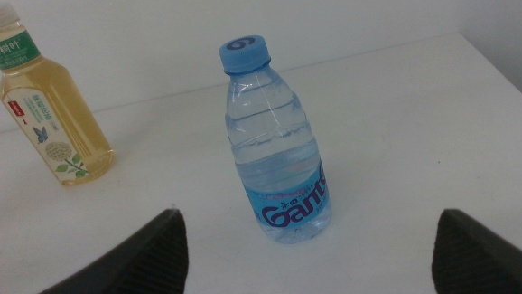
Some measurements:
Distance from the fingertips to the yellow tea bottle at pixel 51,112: 41.0 cm.
